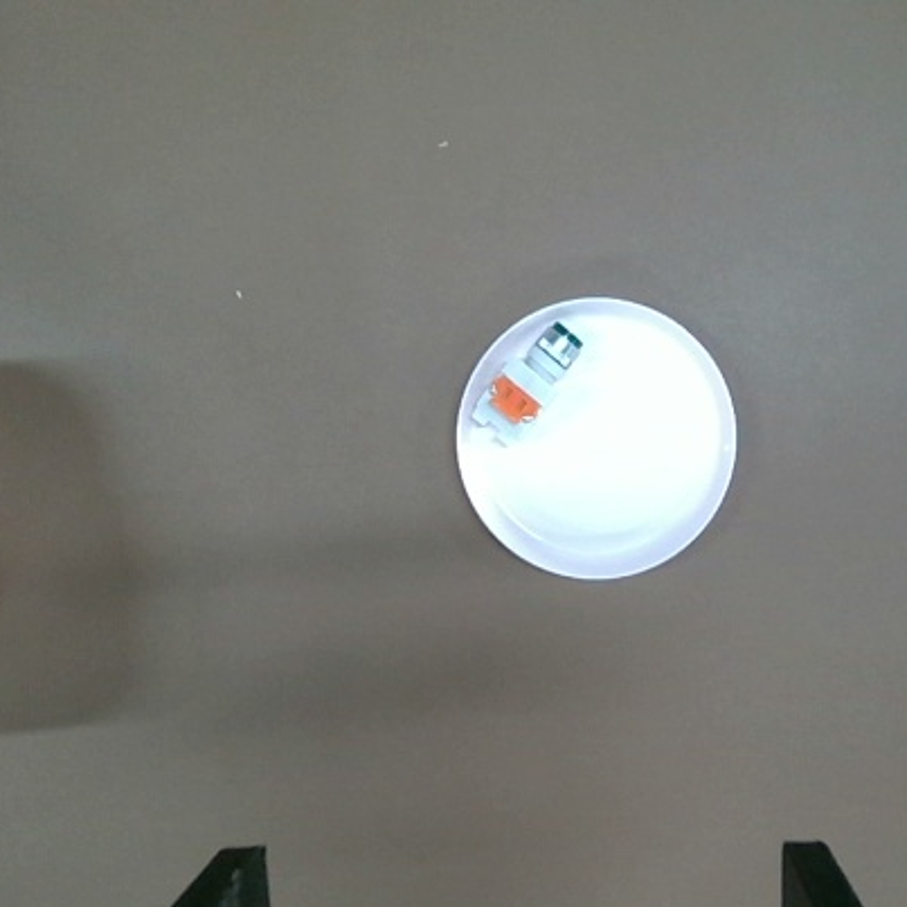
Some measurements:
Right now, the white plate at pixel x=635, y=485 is 44 cm from the gripper tips.
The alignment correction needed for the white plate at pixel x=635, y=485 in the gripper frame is 5 cm to the right and 5 cm up.
